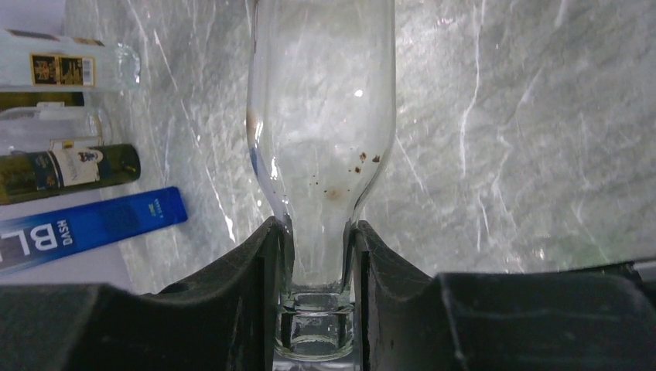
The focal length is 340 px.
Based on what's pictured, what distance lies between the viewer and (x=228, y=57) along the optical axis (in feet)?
1.249

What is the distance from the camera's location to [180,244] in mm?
563

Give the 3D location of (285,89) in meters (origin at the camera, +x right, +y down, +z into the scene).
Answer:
(-0.016, -0.031, 0.111)

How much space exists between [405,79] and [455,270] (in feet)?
0.492

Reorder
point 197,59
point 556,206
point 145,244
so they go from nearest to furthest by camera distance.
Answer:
point 556,206 < point 197,59 < point 145,244

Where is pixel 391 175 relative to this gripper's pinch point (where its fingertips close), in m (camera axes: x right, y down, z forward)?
(0.053, -0.026, 0.126)

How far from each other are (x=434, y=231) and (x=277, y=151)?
0.184 meters

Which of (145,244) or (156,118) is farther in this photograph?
(145,244)

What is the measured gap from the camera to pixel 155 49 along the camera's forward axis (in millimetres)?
486

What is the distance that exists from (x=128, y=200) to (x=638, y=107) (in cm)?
54.5

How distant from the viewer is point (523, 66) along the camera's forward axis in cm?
20.1

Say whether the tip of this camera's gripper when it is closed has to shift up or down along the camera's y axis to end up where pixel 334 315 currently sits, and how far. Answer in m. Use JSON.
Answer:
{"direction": "down", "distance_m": 0.027}

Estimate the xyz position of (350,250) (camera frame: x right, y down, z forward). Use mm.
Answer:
(6, 24, 120)

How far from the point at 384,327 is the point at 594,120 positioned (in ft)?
0.625

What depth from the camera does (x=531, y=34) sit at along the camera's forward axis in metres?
0.196

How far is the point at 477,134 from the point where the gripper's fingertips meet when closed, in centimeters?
13.9

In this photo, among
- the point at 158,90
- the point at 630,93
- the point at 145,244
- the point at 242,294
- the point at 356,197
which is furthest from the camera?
the point at 145,244

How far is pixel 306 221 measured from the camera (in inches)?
4.55

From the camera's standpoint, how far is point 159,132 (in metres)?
0.531

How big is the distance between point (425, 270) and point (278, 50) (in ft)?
0.718

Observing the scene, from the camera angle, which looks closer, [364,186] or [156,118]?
[364,186]

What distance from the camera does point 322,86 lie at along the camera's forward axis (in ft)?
0.365

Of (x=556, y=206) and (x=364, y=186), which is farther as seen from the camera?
(x=556, y=206)

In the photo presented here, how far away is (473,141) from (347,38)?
149 mm

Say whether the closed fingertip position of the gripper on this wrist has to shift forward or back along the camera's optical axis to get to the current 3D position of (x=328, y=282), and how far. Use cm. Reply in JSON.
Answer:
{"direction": "back", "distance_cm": 3.1}

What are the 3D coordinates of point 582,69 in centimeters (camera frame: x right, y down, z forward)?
(13.8, -6.3, 18.4)

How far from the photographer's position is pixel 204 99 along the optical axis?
0.429 metres
